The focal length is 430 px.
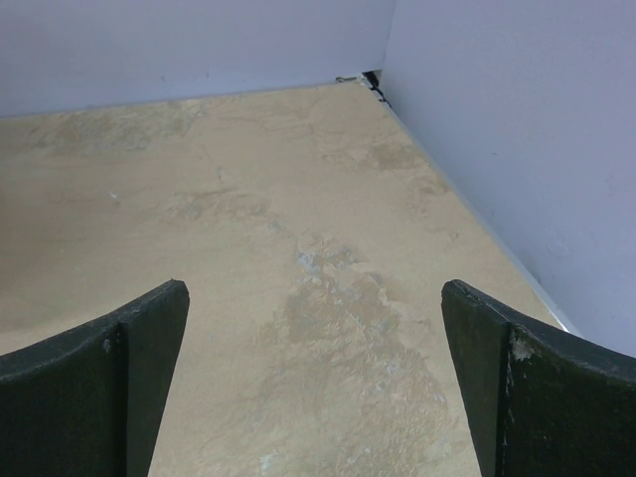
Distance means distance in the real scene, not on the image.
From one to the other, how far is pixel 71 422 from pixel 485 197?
0.39m

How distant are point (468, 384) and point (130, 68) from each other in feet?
1.54

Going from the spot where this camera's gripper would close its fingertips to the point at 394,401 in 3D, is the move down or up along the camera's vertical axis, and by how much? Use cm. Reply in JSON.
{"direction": "down", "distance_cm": 7.8}

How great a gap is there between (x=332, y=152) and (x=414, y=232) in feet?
0.40

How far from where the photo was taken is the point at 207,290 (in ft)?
0.97

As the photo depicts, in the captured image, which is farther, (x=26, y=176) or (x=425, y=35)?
(x=425, y=35)

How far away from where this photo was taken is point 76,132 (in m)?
0.41

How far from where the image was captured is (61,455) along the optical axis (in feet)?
0.25

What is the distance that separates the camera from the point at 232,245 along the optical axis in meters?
0.32

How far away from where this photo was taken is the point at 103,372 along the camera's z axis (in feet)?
0.30

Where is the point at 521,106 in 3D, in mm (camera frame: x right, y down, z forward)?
(165, -107, 348)

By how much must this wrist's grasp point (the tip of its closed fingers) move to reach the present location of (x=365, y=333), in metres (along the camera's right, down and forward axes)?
(0.032, 0.044, 0.131)

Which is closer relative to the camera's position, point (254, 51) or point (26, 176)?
point (26, 176)

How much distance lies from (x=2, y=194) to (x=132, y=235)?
0.12m

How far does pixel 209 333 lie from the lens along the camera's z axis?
271mm

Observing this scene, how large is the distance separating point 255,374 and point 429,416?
0.342ft

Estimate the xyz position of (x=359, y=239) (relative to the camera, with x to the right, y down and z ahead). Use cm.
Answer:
(3.2, 0.1, 33.8)

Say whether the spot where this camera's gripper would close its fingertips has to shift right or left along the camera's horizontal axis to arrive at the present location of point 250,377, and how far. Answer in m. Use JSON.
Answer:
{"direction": "left", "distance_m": 0.038}

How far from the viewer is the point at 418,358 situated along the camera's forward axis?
270mm

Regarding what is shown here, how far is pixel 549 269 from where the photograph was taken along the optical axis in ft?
1.12

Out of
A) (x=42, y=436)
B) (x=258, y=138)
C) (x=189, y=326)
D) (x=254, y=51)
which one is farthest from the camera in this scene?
(x=254, y=51)

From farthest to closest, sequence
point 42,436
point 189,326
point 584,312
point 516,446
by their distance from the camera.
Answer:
1. point 584,312
2. point 189,326
3. point 516,446
4. point 42,436

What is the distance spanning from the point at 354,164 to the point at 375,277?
0.14 meters

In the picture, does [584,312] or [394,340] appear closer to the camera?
[394,340]

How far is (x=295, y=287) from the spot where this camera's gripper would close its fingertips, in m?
0.15

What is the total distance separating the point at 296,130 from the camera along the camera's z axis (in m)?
0.44

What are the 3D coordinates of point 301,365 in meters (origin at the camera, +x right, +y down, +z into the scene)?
(-0.010, 0.077, 0.261)
